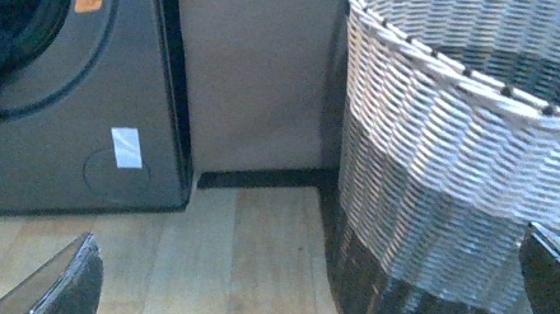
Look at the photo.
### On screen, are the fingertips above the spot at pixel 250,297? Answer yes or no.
Yes.

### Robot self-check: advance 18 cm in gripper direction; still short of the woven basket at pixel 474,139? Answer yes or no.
Yes

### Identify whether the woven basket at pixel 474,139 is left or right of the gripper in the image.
It's right for the woven basket at pixel 474,139.

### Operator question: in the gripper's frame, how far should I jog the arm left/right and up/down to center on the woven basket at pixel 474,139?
The gripper should go 17.4 cm right and 15.3 cm down.

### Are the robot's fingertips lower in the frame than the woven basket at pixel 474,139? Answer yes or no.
Yes.

